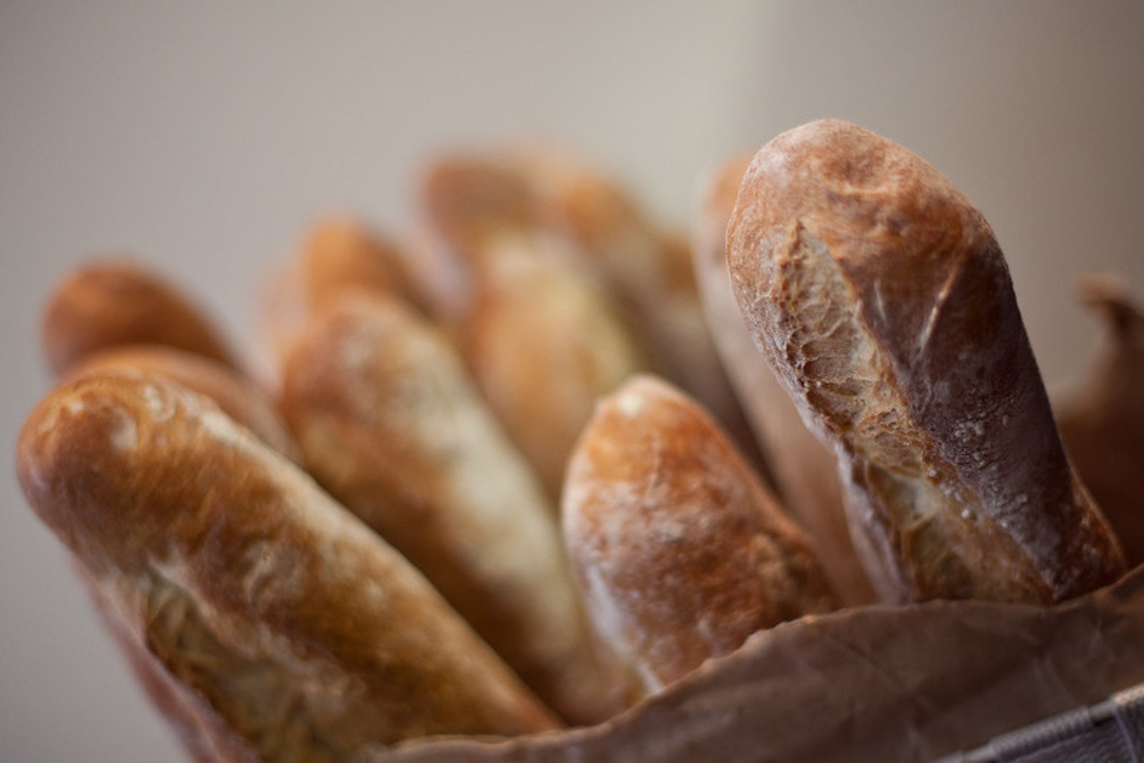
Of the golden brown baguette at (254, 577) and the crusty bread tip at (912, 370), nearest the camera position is the crusty bread tip.
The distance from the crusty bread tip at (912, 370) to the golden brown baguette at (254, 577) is 0.205 meters.
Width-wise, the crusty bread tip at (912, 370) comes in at 0.058 meters.
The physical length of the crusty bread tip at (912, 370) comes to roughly 0.134 meters.
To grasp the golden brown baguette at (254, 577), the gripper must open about 0.071 meters.
